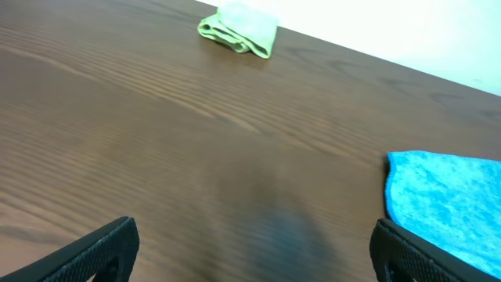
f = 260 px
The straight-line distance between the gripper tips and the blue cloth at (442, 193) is 31.3 cm.
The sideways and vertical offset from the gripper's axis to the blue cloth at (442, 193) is 23.1 cm to the right and 11.8 cm down.
